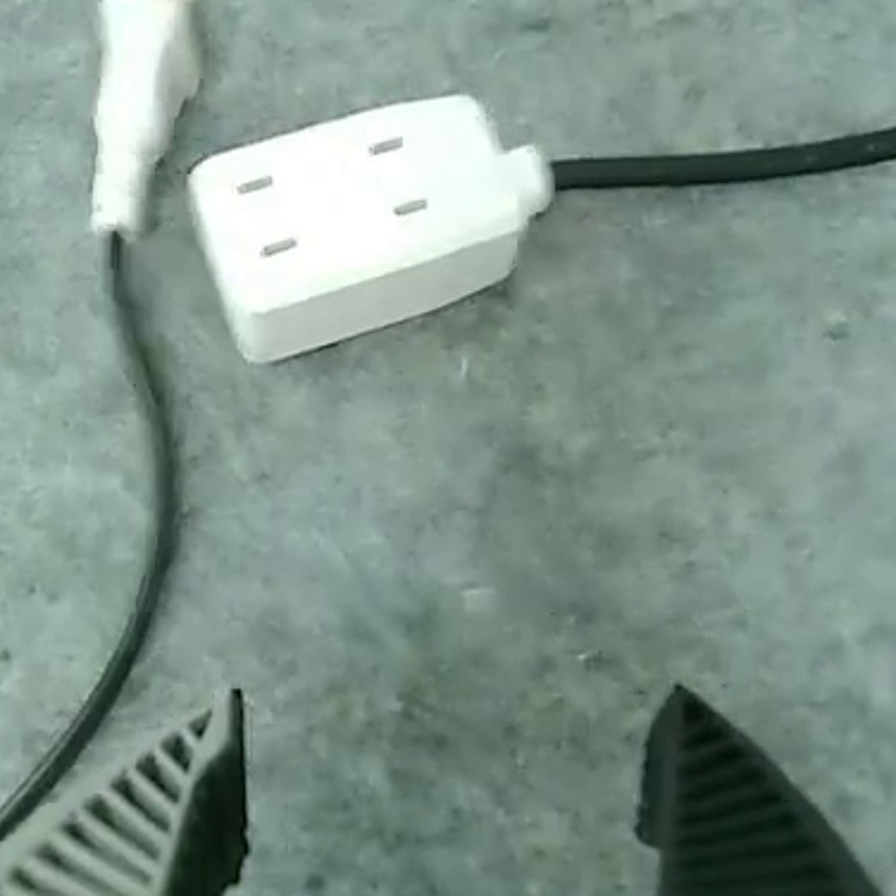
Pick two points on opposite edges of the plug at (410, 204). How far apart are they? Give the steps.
Physical size ≈ 5.1 cm
Edge pixels: (213, 269), (544, 161)
Size in the image = √((544 − 213)² + (269 − 161)²) = 348 px
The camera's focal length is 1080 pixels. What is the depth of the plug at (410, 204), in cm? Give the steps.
Depth = focal length × physical size ÷ size in the image = 1080 × 5.1 ÷ 348 = 15.8 cm
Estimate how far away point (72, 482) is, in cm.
16.3
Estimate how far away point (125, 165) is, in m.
0.175
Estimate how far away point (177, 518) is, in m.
0.161
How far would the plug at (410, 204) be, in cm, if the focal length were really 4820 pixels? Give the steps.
Depth = focal length × physical size ÷ size in the image = 4820 × 5.1 ÷ 348 = 70.6 cm
